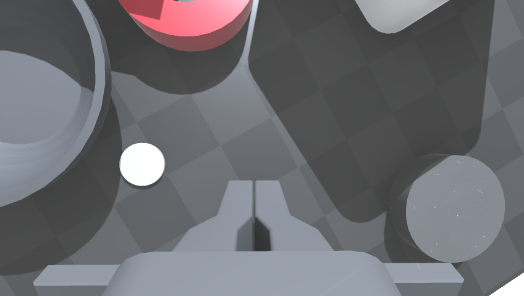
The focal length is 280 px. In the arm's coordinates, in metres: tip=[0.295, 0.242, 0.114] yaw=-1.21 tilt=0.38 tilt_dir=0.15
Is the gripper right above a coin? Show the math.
Coin: at (142, 164)
Spot straight below the gripper: (250, 192)
Offset right in the image: about -0.048 m
Offset up in the image: about 0.014 m
Image right, in the arm's axes = (cos(yaw), sin(yaw)) = (cos(-1.21), sin(-1.21)) = (0.353, -0.936)
Image up, in the arm's axes = (-sin(yaw), cos(yaw)) = (0.936, 0.353)
Move = offset right * image right + offset up * image up = -0.048 * (0.353, -0.936) + 0.014 * (0.936, 0.353) = (-0.004, 0.050) m
Goal = tip + move = (0.295, 0.242) + (-0.004, 0.050) = (0.291, 0.292) m
Distance to move = sqrt((-0.004)^2 + 0.050^2) = 0.050 m
Lined up (within 0.02 m)? 0.050 >= 0.02, so no
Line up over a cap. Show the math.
Cap: at (447, 206)
Spot straight below the gripper: (250, 192)
Offset right in the image: about 0.089 m
Offset up in the image: about -0.005 m
Image right, in the arm's axes = (cos(yaw), sin(yaw)) = (cos(-1.21), sin(-1.21)) = (0.353, -0.936)
Image up, in the arm's axes = (-sin(yaw), cos(yaw)) = (0.936, 0.353)
Move = offset right * image right + offset up * image up = 0.089 * (0.353, -0.936) + (-0.005) * (0.936, 0.353) = (0.027, -0.085) m
Goal = tip + move = (0.295, 0.242) + (0.027, -0.085) = (0.322, 0.157) m
Distance to move = sqrt(0.027^2 + (-0.085)^2) = 0.089 m
Lined up to begin with (within 0.02 m)? 0.089 >= 0.02, so no
